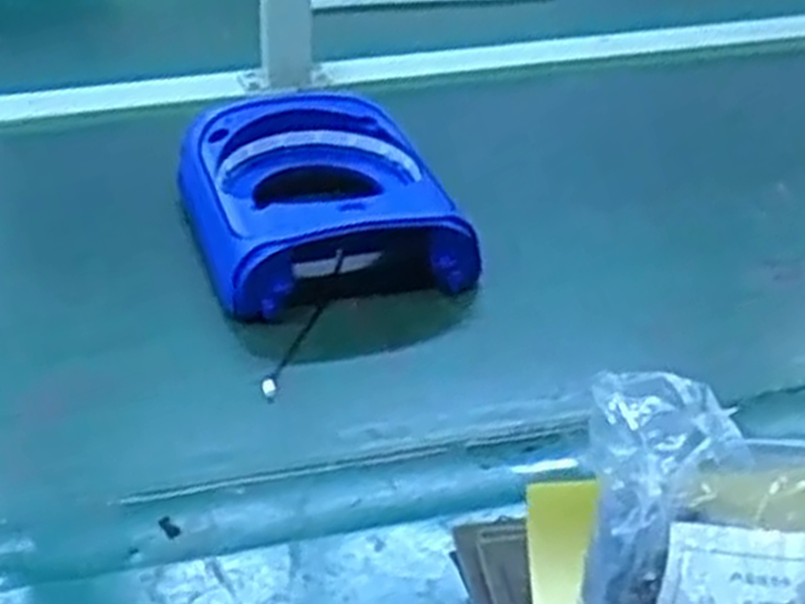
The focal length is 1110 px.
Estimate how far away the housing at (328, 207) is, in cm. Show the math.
Opposite edges: (188, 224), (471, 224)
Actual size ≈ 20.3 cm
Apparent size = 471 − 188 = 283 px
Distance = focal length × actual size / apparent size = 1110 × 20.3 / 283 = 79.6 cm
